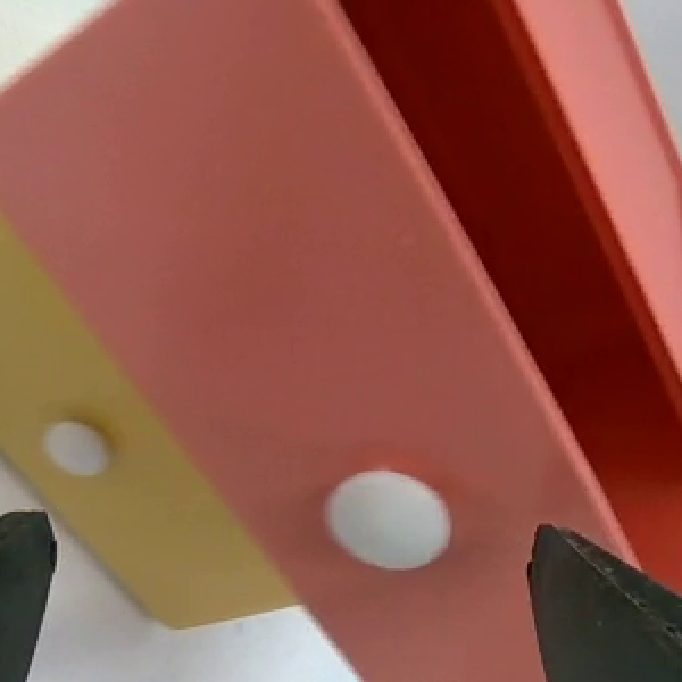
Q1. How far away from the viewer does the white knob at (389, 517) sit (inches)?
A1. 7.6 inches

Q2. Do you know how wide the white knob at (389, 517) is (inches)?
A2. 1.1 inches

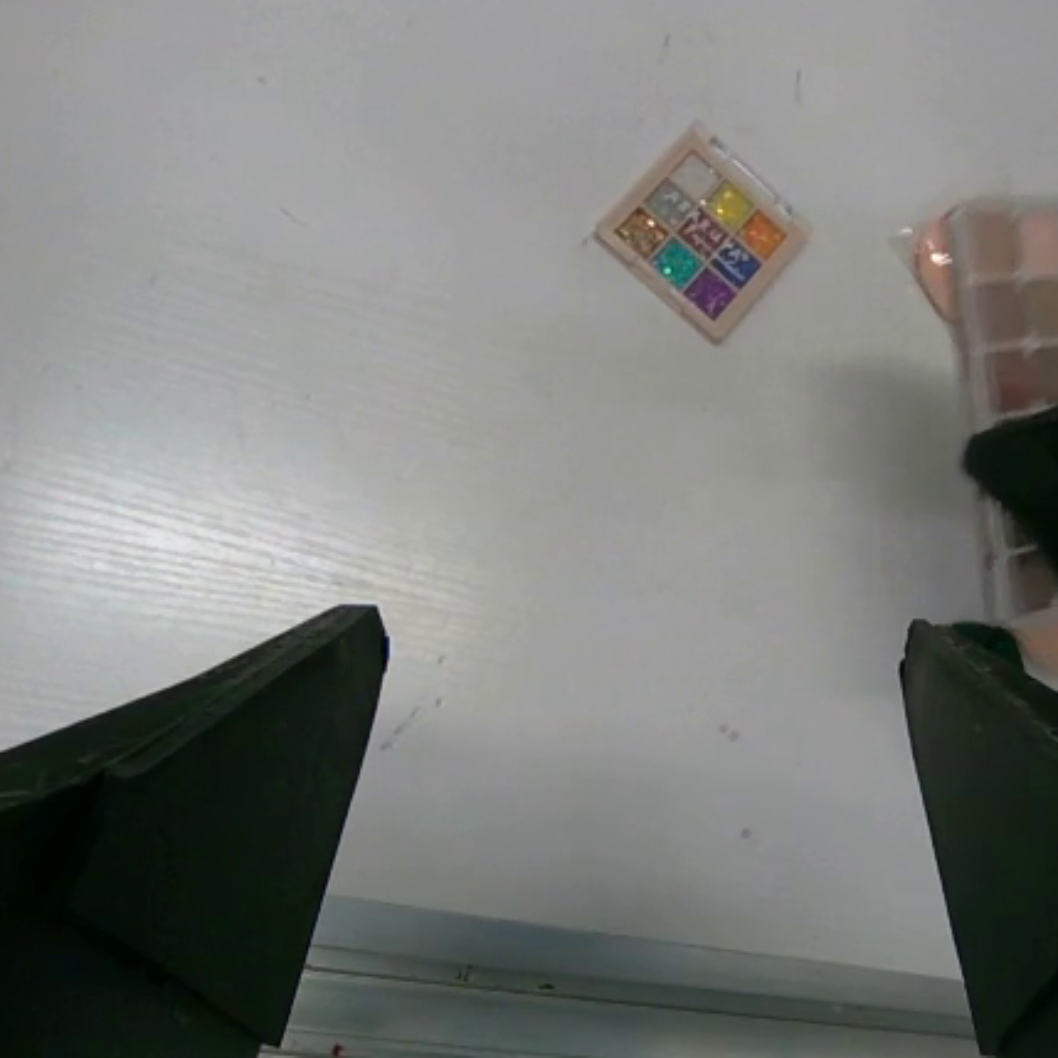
Q3. How far away from the viewer does the small square multicolour palette at (706, 235) sit (inches)?
A3. 16.5 inches

Q4. Do you know how wide the small square multicolour palette at (706, 235) is (inches)?
A4. 2.8 inches

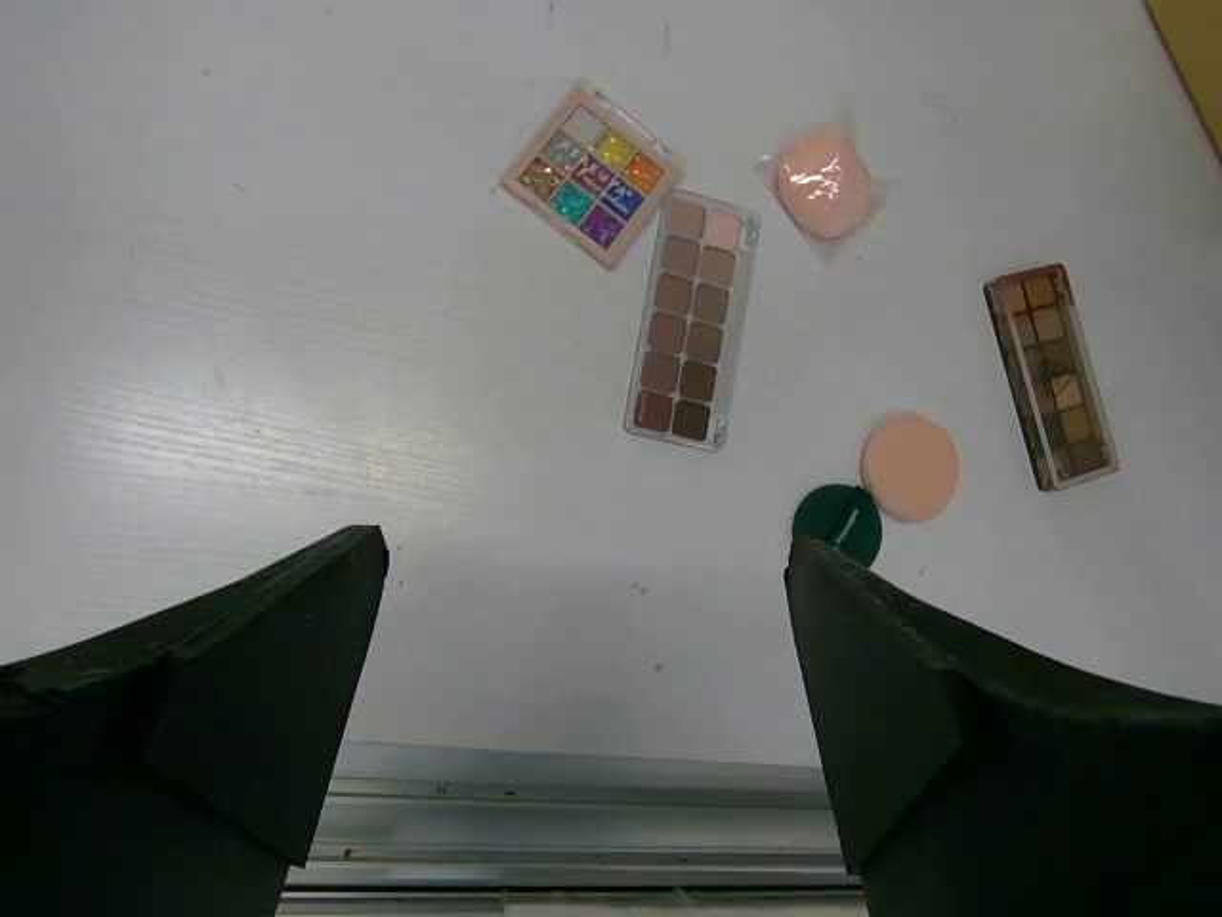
Q5. How far away from the viewer does the small multicolour palette at (592, 172) sit (inches)?
A5. 15.1 inches

Q6. Do you know how wide the brown palette at (707, 237) is (inches)?
A6. 2.0 inches

